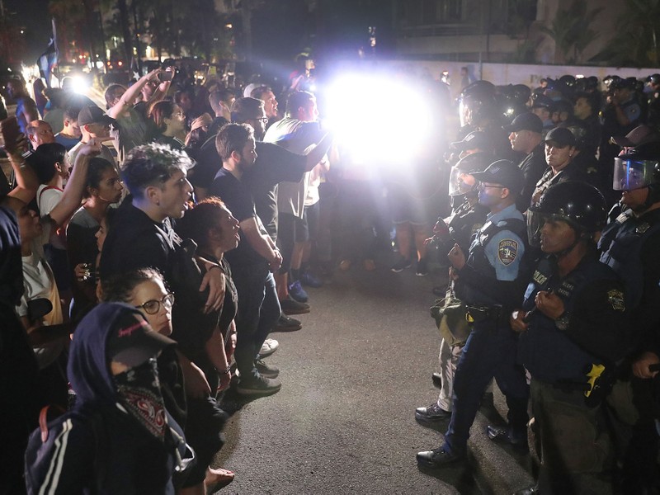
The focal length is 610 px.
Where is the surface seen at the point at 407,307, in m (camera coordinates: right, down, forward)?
(0.88, 0.68, 6.95)

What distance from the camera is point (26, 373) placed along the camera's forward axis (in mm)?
2766

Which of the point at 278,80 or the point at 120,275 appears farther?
the point at 278,80

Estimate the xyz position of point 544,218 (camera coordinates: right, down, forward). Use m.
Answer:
(1.20, -0.16, 3.40)

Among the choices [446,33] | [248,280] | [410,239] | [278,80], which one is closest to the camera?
[248,280]

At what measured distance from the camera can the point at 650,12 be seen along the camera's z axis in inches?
1041

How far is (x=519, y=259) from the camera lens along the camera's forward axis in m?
3.70

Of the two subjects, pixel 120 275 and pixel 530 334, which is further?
pixel 530 334

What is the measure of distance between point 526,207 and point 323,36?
2659cm

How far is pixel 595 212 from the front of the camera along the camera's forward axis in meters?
3.32

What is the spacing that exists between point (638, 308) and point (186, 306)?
263 cm

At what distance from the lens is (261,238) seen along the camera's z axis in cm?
501

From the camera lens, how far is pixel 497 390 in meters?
5.19

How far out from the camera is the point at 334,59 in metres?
38.0

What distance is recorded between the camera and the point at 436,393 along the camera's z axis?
5.09 metres

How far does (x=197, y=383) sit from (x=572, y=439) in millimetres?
2049

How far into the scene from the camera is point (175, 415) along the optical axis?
2578 millimetres

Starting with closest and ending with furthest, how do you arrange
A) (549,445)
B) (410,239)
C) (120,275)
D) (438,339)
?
(120,275) < (549,445) < (438,339) < (410,239)

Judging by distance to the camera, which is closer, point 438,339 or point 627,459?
point 627,459

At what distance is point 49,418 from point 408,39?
161ft

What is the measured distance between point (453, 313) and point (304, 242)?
350 centimetres

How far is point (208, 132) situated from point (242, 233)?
8.16 feet

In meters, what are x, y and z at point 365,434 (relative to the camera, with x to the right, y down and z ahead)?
(0.27, 1.39, 4.51)
